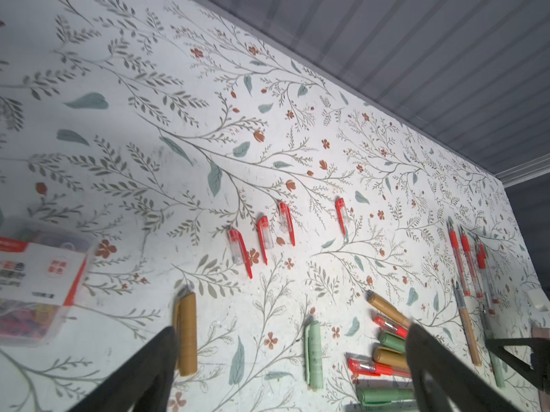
Operator: From the camera's point of view, is the spot at pixel <339, 14> or the spot at pixel <15, 16> farther away?
1) the spot at pixel <15, 16> 2) the spot at pixel <339, 14>
Robot: 2) the spot at pixel <339, 14>
Operator: How much farther than the spot at pixel <165, 290> is the spot at pixel <502, 141> from the camera?
1) 0.75 m 2) 0.21 m 3) 0.40 m
Robot: 3) 0.40 m
Operator: Find the distance between the spot at pixel <250, 253> and the camera.
1) 0.11 m 2) 0.16 m 3) 0.25 m 4) 0.39 m
Robot: 3) 0.25 m
